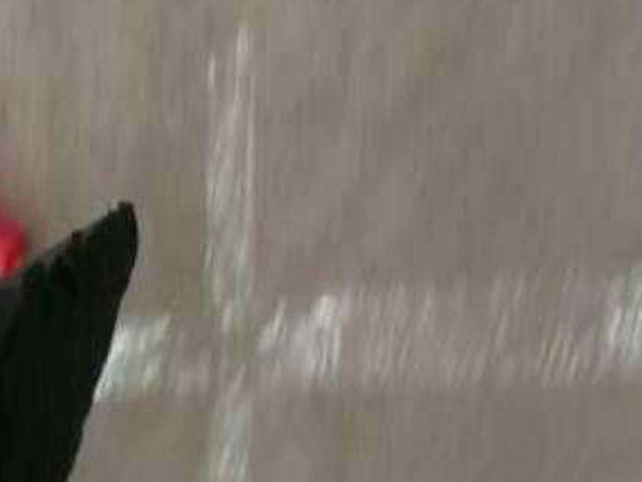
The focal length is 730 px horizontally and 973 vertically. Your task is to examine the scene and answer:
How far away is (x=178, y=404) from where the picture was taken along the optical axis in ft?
1.774

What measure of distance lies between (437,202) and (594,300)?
0.105 meters

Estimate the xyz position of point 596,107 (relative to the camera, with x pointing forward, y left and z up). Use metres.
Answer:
(0.392, -0.155, 0.056)

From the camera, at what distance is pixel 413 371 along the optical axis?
1.441 ft

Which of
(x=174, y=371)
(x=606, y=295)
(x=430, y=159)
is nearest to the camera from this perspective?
(x=606, y=295)

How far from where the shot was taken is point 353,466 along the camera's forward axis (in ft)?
1.494

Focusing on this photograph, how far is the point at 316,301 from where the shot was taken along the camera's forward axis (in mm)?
483

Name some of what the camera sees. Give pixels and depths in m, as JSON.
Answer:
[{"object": "tape cross", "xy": [235, 352], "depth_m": 0.516}]

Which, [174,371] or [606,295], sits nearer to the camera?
[606,295]

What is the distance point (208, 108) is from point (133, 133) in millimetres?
78

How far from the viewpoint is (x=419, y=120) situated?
453 millimetres

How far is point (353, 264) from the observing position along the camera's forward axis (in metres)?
0.470

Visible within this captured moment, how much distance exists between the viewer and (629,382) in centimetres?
36.9

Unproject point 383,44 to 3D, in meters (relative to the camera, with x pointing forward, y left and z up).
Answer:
(0.474, -0.044, 0.097)

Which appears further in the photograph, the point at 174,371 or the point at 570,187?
the point at 174,371

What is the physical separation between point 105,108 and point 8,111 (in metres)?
0.130

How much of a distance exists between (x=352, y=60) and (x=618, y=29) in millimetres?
173

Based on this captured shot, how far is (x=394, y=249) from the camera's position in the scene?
45.4cm
